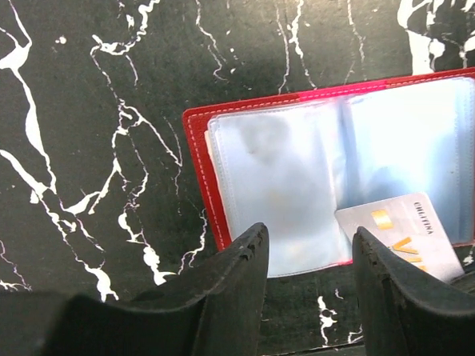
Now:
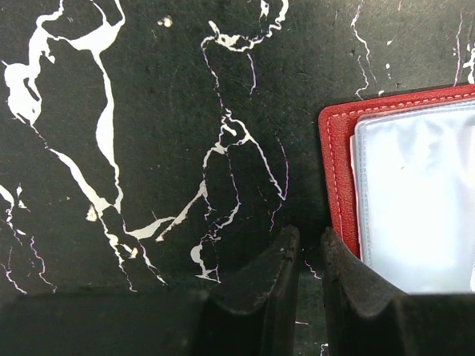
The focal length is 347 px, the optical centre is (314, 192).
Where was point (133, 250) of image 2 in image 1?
[73, 224]
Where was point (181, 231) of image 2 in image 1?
[107, 203]
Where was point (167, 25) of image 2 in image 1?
[63, 42]
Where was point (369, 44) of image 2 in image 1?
[213, 35]
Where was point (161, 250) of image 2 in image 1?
[94, 221]
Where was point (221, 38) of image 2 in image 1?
[104, 46]
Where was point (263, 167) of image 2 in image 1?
[158, 141]
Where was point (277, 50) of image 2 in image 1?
[147, 50]
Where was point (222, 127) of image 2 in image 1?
[120, 114]
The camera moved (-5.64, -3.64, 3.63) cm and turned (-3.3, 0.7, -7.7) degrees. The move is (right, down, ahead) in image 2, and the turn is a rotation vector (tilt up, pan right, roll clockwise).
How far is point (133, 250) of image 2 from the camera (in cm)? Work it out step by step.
Match in image 1: (73, 224)
Lens distortion: small
With the camera's turn undone = (73, 224) rotated by (3.3, -0.7, 7.7) degrees = (66, 171)
Disparity in y = 171 − 250 = -79 px
Pixels from centre = 171 − 192 = -21 px
Depth = (focal length × move down − pixels from centre × move ahead) ÷ disparity = (347 × (-3.64) − (-21) × 3.63) ÷ (-79) = (-1263.08 − (-76.23)) ÷ (-79) = -1186.85 ÷ (-79) = 15.0 cm
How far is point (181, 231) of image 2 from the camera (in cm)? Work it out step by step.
Match in image 1: (107, 203)
Lens distortion: small
With the camera's turn undone = (107, 203) rotated by (3.3, -0.7, 7.7) degrees = (103, 155)
Disparity in x = 103 − 181 = -78 px
Pixels from centre = 103 − 314 = -211 px
Depth = (focal length × move right − pixels from centre × move ahead) ÷ disparity = (347 × (-5.64) − (-211) × 3.63) ÷ (-78) = (-1957.08 − (-765.93)) ÷ (-78) = -1191.15 ÷ (-78) = 15.3 cm
